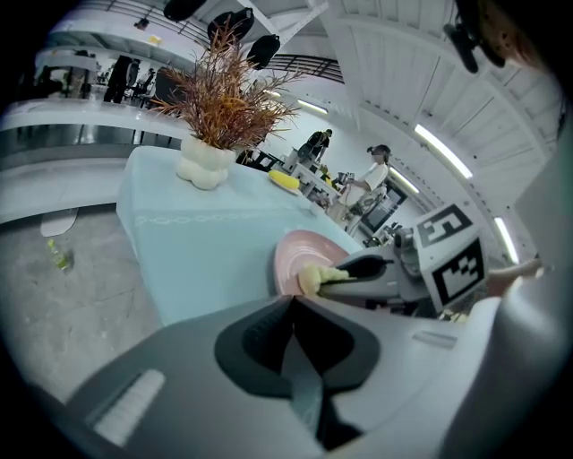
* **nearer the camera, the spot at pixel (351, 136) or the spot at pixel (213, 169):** The spot at pixel (213, 169)
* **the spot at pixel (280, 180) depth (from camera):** 55 cm
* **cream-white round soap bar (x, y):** Not in the image
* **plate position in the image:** (304, 252)
